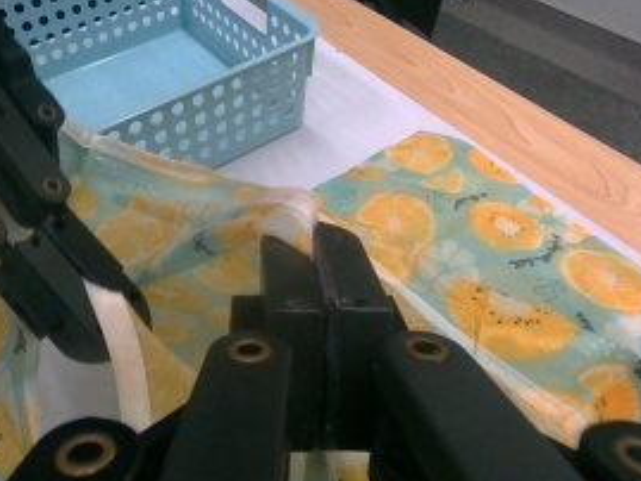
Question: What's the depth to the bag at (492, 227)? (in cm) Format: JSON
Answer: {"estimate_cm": 34}

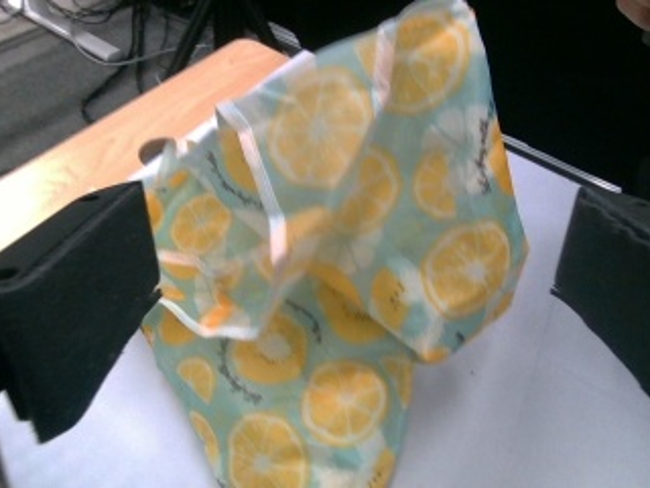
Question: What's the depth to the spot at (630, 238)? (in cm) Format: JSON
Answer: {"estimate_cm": 7}

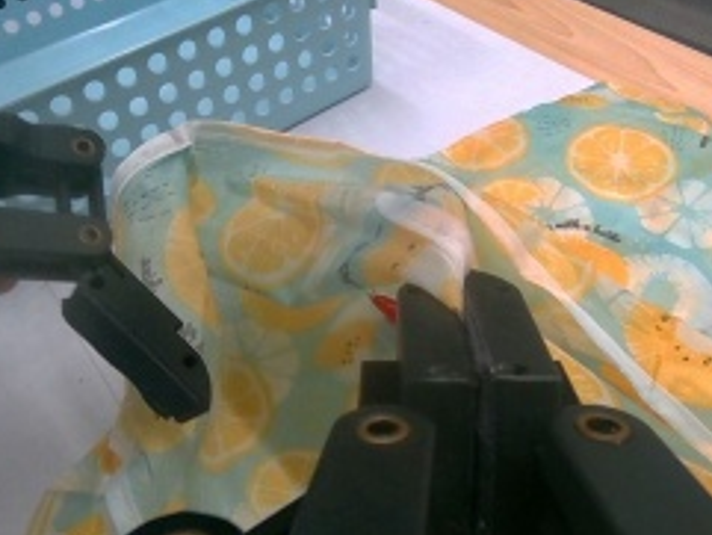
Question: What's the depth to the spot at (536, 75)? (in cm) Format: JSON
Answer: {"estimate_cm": 37}

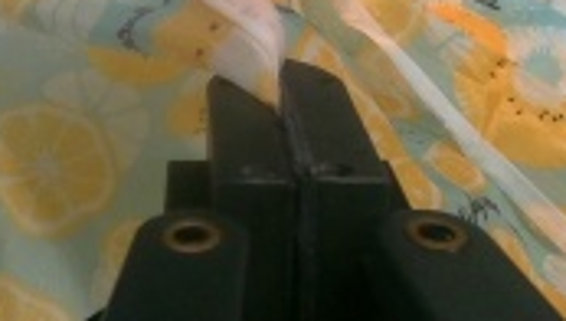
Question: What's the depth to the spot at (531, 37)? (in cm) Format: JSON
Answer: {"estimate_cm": 29}

